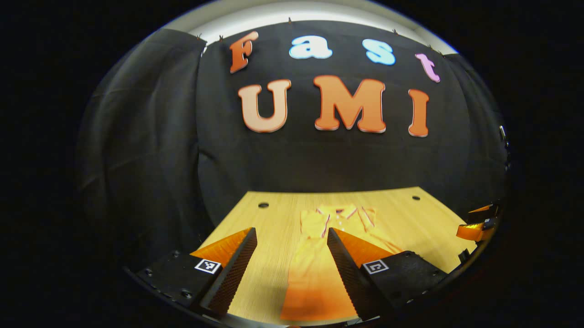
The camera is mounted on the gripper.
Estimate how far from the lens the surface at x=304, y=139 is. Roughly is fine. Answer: 73 centimeters.
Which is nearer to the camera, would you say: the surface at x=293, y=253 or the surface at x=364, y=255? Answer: The surface at x=364, y=255.
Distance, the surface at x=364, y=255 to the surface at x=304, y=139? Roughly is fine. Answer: 69 centimeters.
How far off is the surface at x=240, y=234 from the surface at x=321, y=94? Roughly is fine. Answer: 72 centimeters.
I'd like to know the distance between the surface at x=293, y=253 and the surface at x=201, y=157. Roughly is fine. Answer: 84 centimeters.
